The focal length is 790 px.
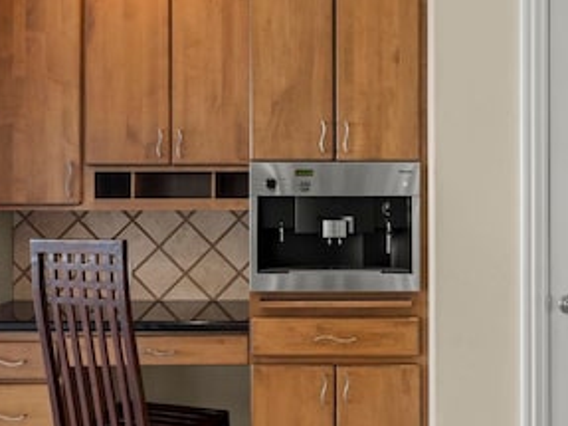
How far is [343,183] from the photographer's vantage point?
290 centimetres

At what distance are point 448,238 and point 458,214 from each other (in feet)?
0.29

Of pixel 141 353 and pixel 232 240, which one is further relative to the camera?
pixel 232 240

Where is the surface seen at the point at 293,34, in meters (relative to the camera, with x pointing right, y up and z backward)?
(0.04, 0.65, -2.89)

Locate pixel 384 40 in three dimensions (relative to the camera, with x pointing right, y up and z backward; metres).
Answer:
(0.37, 0.63, -2.87)

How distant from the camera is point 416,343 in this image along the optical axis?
285 centimetres

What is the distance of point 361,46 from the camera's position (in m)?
2.87

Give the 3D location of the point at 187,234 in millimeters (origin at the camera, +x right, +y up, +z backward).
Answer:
(-425, -94, -3566)

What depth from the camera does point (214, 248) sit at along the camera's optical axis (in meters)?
3.55

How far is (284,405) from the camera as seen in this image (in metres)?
2.89

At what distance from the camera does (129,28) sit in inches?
129

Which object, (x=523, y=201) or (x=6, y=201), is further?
(x=6, y=201)

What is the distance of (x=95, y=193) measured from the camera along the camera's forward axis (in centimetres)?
336

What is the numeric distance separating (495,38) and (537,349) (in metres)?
1.07

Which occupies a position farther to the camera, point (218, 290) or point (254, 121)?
point (218, 290)

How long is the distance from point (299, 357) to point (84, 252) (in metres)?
0.84

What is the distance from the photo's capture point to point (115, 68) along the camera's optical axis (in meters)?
3.29

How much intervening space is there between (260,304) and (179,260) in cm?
76

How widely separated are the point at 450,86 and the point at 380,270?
723 millimetres

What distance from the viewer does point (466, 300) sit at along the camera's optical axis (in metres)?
2.72

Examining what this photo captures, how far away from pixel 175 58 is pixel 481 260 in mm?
1489
